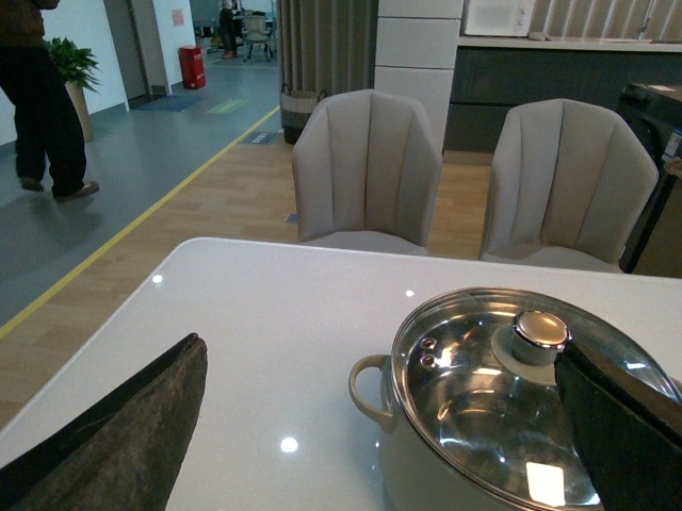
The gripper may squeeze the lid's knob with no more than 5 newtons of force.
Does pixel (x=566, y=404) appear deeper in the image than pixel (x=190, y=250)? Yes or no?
No.
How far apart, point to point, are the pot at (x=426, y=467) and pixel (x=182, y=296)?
Estimated: 52.8 centimeters.
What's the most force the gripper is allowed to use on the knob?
5 newtons
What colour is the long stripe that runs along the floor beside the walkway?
The stripe on the floor is yellow.
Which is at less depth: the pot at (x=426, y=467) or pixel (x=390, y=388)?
The pot at (x=426, y=467), I think.
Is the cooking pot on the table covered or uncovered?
Covered
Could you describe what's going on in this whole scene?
A cooking pot sits on a glossy table, with two dark gripper fingers reaching in from the edges of the view. Two padded chairs stand on the far side of the table, in front of some cabinets and a counter. On the left, a person stands in a walkway near a leafy plant.
